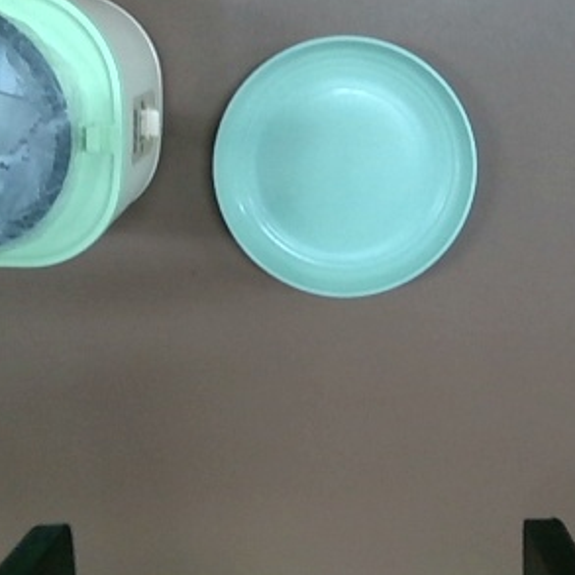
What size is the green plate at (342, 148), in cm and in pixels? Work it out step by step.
Real size ≈ 19.7 cm
Edge pixels: (214, 165), (475, 165)
Size in the image = 475 − 214 = 261 px
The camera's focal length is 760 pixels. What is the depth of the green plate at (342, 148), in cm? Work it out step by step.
Distance = focal length × real size / size in the image = 760 × 19.7 / 261 = 57.4 cm
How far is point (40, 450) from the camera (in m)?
0.660
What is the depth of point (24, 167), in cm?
40.5
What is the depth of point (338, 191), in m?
0.592
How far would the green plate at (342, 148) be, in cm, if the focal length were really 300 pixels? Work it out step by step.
Distance = focal length × real size / size in the image = 300 × 19.7 / 261 = 22.6 cm
